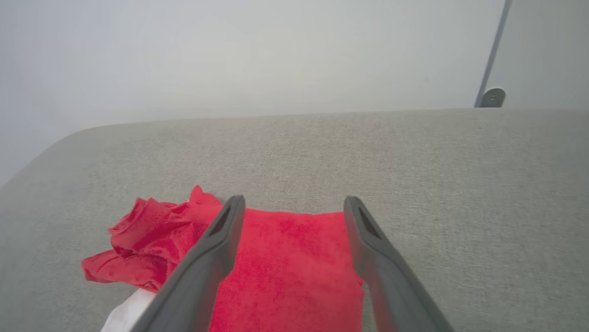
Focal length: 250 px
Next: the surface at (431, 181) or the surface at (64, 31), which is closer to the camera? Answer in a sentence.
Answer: That's the surface at (431, 181).
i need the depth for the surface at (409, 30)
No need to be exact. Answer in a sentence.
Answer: I'd estimate 45cm.
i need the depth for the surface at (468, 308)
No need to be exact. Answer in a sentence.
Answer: Its depth is about 18cm.
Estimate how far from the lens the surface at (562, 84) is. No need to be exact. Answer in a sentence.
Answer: The depth is 46cm.
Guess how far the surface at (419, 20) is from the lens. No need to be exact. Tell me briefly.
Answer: Maybe 44cm.
